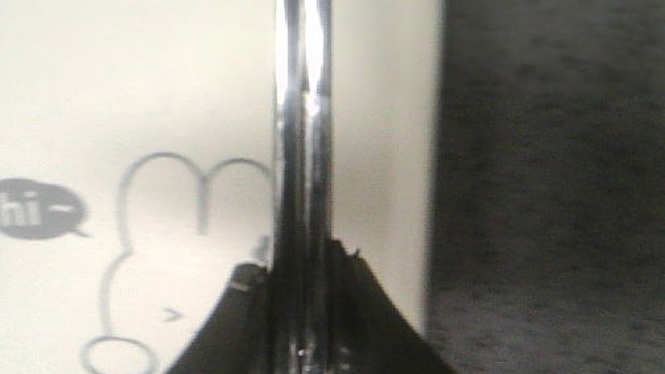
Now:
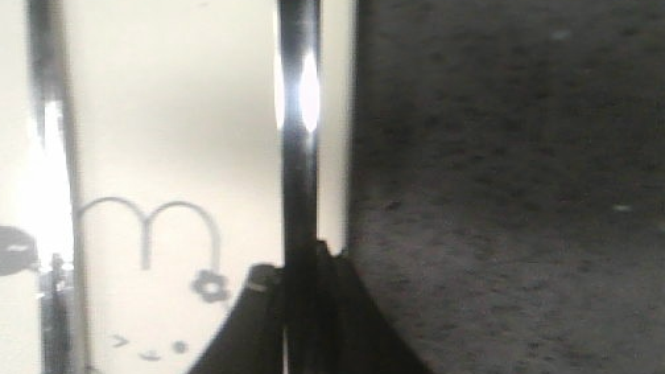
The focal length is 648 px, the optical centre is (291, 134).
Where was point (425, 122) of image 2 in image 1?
[520, 71]
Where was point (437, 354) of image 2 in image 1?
[526, 335]
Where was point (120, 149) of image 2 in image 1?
[177, 100]
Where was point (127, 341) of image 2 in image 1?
[180, 315]
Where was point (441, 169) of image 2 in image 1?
[537, 126]
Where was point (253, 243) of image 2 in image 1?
hidden
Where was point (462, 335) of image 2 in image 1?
[556, 313]
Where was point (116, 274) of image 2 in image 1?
[169, 239]
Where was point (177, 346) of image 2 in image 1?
hidden
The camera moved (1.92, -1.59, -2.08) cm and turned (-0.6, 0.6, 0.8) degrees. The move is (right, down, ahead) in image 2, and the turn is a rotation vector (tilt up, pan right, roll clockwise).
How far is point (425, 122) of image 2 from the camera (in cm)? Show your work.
Same point in image 1: (520, 71)
Lens distortion: small
With the camera's turn undone = (520, 71) rotated by (0.6, -0.6, -0.8) degrees = (512, 61)
Shift in x = 512 - 425 = 87 px
Pixels from centre = 512 - 291 = 221 px
Depth = (focal length × move right - pixels from centre × move ahead) / shift = (648 × 1.92 - 221 × (-2.08)) / 87 = (1244.16 - (-459.68)) / 87 = 1703.84 / 87 = 19.6 cm
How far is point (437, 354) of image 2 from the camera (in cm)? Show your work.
Same point in image 1: (526, 335)
Lens distortion: small
With the camera's turn undone = (526, 335) rotated by (0.6, -0.6, -0.8) degrees = (520, 324)
Shift in x = 520 - 437 = 83 px
Pixels from centre = 520 - 291 = 229 px
Depth = (focal length × move right - pixels from centre × move ahead) / shift = (648 × 1.92 - 229 × (-2.08)) / 83 = (1244.16 - (-476.32)) / 83 = 1720.48 / 83 = 20.7 cm
